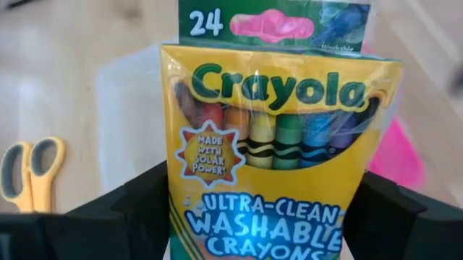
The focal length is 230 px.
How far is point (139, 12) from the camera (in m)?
0.338
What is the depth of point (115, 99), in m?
0.290
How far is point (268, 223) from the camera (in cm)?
7.9
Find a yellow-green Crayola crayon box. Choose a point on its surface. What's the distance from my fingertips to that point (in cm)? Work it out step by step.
Where the fingertips would meet: pixel (254, 169), depth ≈ 10.9 cm
Yellow-green Crayola crayon box: pixel (277, 115), depth ≈ 6.9 cm
Ahead = object depth − fingertip depth = 6.9 − 10.9 = -4.0 cm
Right of the fingertips ≈ 0.3 cm
Down from the fingertips ≈ -2.3 cm
Distance = √(ahead² + right² + down²) = √((-4.0)² + 0.3² + (-2.3)²) = 4.6 cm
